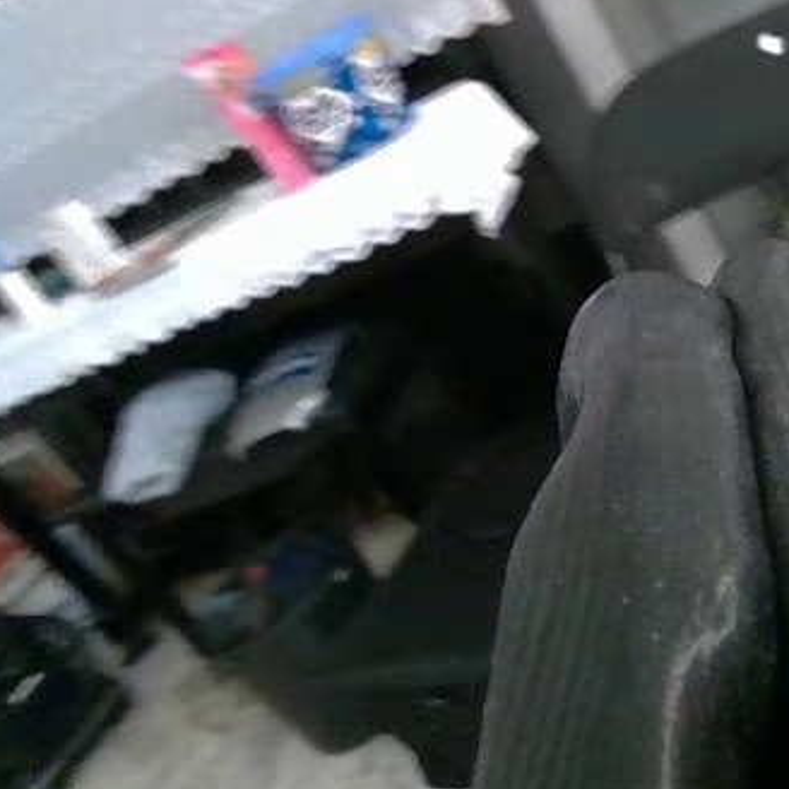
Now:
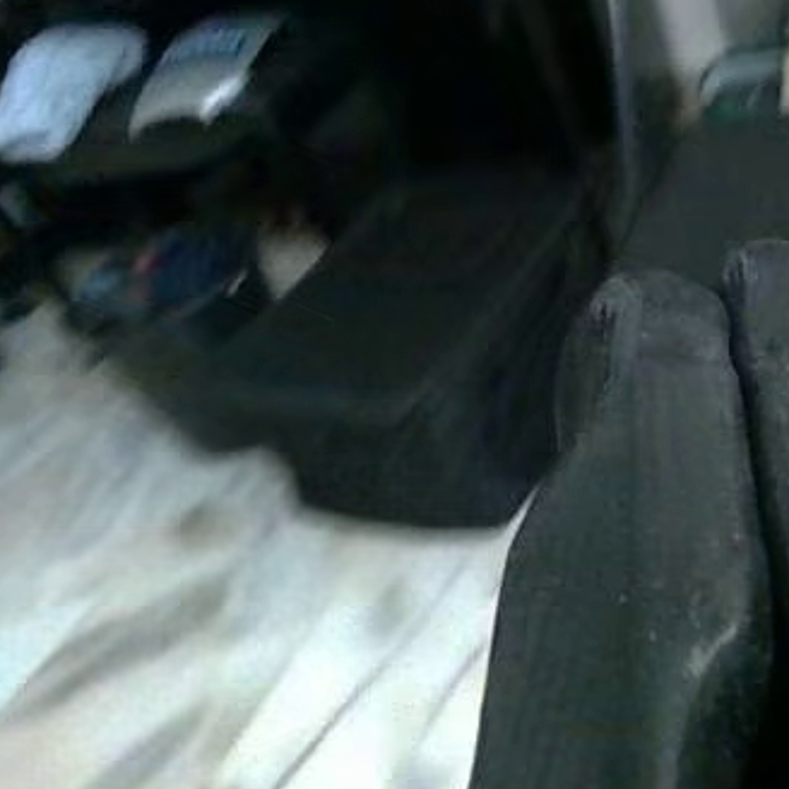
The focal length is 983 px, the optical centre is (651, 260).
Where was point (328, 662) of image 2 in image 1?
out of view
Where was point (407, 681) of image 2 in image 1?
out of view
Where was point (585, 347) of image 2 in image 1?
on the gripper
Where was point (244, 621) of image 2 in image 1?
out of view
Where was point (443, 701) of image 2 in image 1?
out of view
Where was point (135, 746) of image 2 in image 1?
out of view
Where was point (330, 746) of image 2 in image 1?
out of view
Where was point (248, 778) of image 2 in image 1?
out of view
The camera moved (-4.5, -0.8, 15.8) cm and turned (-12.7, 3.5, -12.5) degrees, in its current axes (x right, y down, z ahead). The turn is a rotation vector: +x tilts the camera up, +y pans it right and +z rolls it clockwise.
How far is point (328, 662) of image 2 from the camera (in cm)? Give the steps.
Same point in image 1: out of view, so can't triangulate
Depth by eye ≈ 110.7 cm
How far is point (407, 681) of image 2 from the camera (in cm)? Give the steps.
Same point in image 1: out of view, so can't triangulate
Depth by eye ≈ 105.6 cm
